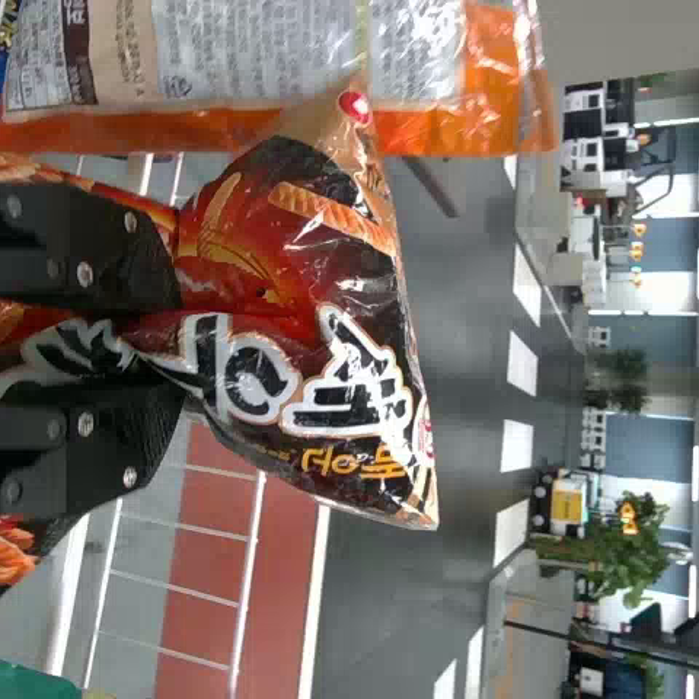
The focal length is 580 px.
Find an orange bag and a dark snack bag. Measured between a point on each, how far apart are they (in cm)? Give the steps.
Orange bag: pixel (141, 76), depth ≈ 20.8 cm
Dark snack bag: pixel (290, 338), depth ≈ 14.5 cm
Offset in the image plane ≈ 11.7 cm
Depth offset = 20.8 - 14.5 = 6.3 cm
Straight-line distance = sqrt(offset in the image plane^2 + depth offset^2) = sqrt(11.7^2 + 6.3^2) = 13.3 cm
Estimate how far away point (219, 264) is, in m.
0.16
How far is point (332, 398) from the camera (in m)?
0.14
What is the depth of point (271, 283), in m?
0.15
